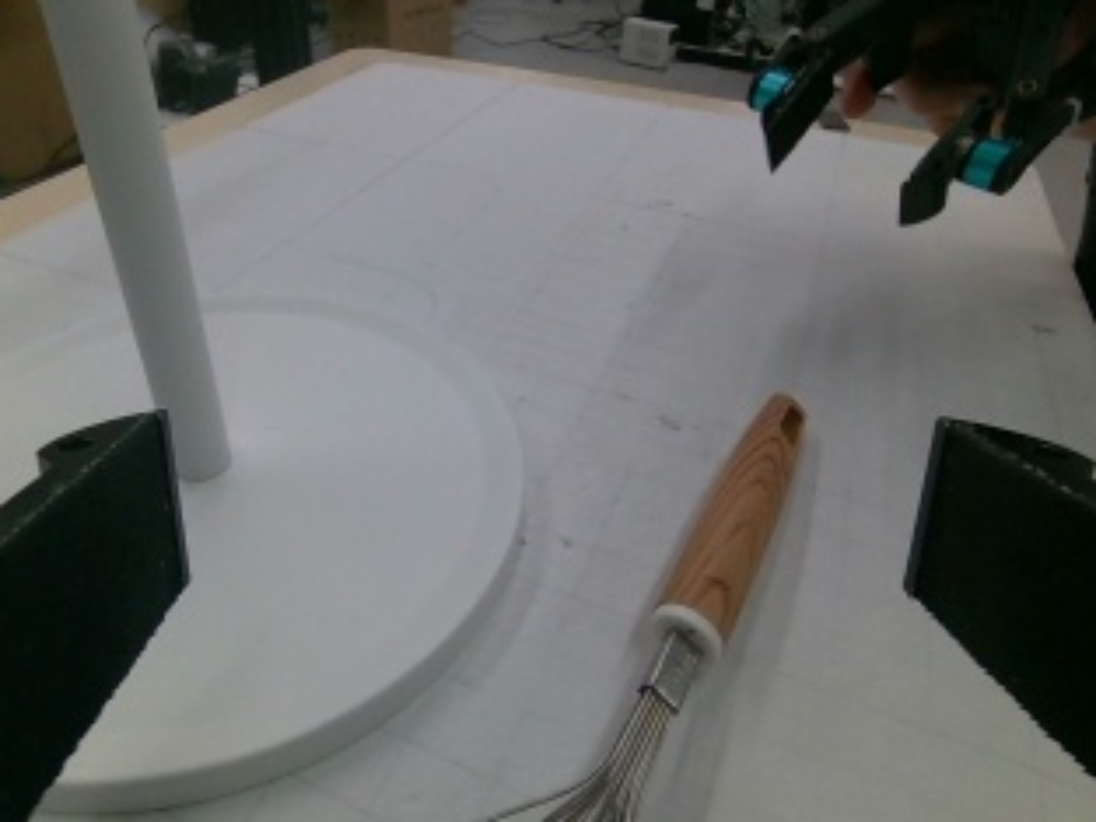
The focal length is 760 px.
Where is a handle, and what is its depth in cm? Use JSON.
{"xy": [740, 508], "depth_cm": 22.3}
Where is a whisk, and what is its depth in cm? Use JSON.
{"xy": [698, 610], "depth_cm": 19.2}
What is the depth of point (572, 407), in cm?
29.1
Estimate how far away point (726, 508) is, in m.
0.22
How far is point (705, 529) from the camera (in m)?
0.22
